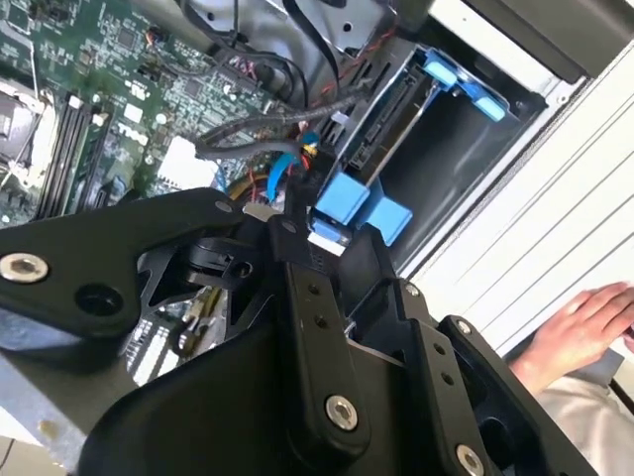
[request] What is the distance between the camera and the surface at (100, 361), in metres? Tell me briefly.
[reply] Roughly 0.065m.
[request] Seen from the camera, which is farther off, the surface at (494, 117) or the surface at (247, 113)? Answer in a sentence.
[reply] The surface at (247, 113), it's more distant.
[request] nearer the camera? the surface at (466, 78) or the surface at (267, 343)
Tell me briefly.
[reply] The surface at (267, 343), it seems.
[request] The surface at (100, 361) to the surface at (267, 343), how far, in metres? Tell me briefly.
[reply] About 0.031m apart.
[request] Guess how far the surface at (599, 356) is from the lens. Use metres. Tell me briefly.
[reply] Estimated at 0.573m.
